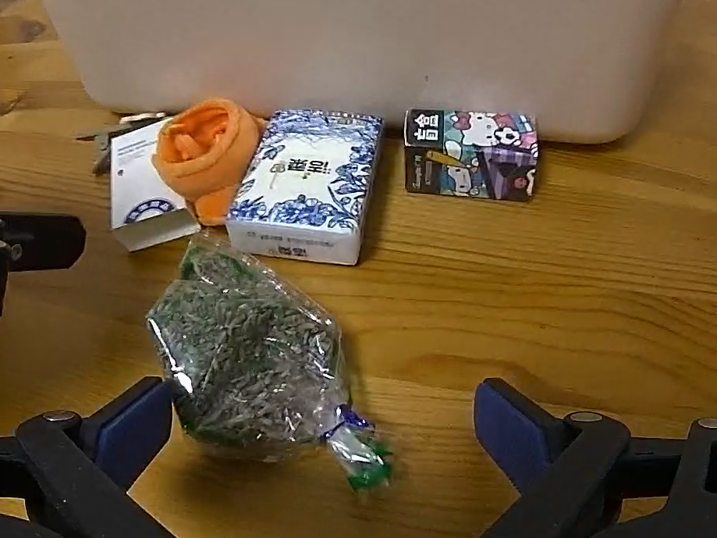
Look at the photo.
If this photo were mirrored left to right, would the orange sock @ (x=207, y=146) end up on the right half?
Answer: yes
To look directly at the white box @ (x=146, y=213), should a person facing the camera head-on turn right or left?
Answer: right
